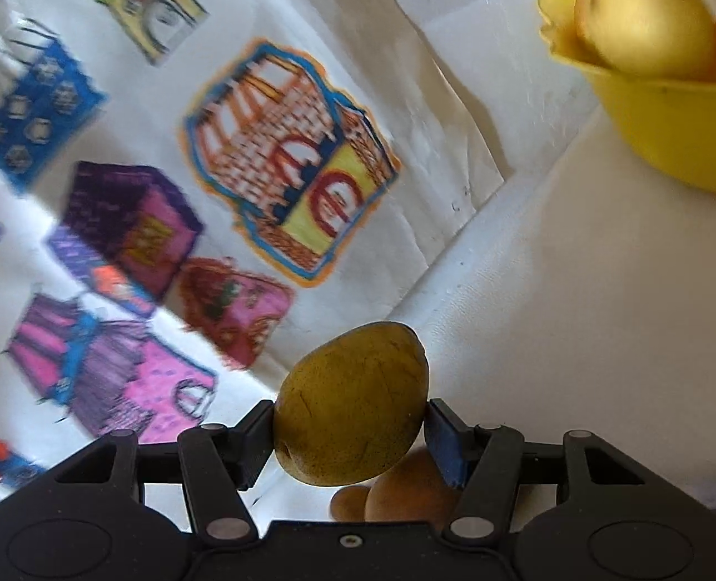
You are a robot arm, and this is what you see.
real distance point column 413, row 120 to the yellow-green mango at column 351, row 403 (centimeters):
14.9
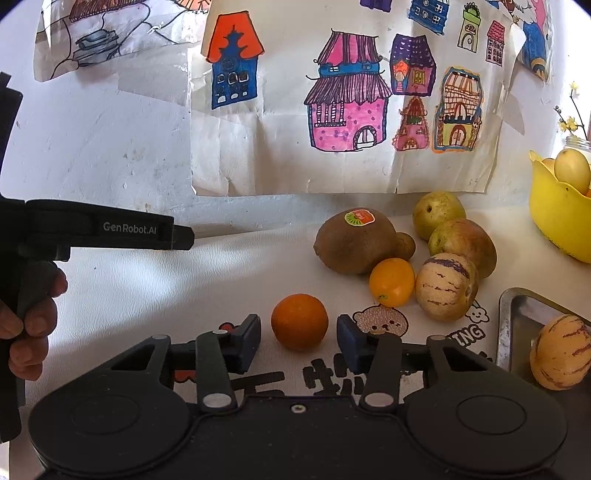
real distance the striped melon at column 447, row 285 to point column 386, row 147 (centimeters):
14.7
